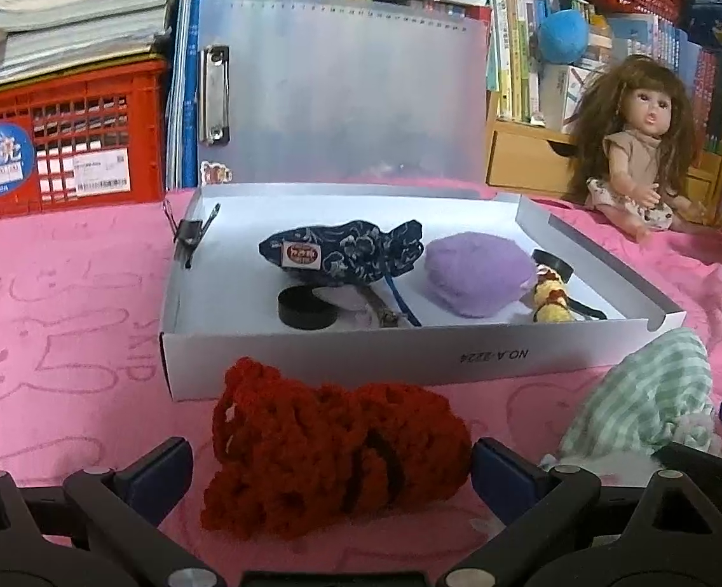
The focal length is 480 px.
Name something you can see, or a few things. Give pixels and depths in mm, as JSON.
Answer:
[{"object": "white box", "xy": [400, 354], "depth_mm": 207}, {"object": "red crochet pouch", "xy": [330, 453], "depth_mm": 124}]

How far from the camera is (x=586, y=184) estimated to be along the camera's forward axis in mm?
567

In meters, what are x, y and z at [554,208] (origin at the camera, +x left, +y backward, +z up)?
(-0.237, -0.541, 0.106)

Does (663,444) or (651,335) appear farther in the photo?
(651,335)

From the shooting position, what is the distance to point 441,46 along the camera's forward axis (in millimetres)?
476

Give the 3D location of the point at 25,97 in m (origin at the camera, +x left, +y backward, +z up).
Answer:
(0.322, -0.350, 0.201)

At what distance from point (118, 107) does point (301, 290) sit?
297 mm

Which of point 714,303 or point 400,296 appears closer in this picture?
point 400,296

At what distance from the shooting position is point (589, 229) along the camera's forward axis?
485 millimetres

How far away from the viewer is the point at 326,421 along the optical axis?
0.422 ft

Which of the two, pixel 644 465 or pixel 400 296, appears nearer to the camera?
pixel 644 465

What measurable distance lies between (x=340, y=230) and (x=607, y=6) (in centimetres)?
67.4

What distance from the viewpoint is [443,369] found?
217mm

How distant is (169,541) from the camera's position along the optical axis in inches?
2.52

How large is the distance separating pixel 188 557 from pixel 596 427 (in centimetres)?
15.3

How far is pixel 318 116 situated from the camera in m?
0.47

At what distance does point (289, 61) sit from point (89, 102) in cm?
20.2

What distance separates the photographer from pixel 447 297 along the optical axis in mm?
279
